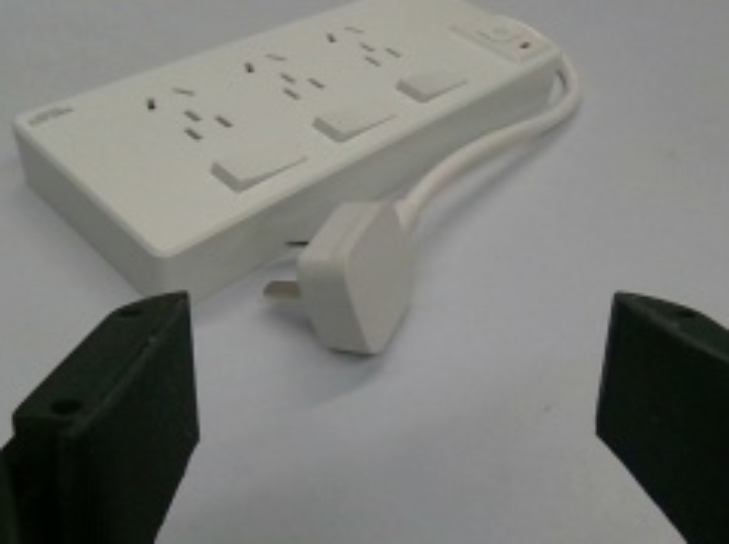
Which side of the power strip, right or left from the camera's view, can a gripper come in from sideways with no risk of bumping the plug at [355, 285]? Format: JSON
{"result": "left"}
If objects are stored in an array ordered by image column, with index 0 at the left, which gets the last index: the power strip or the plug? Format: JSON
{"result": "the plug"}
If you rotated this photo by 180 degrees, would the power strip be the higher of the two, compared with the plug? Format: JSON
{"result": "no"}
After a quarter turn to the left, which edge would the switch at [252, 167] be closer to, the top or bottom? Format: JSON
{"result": "bottom"}
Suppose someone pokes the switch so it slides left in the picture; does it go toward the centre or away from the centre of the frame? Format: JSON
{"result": "away from the centre"}
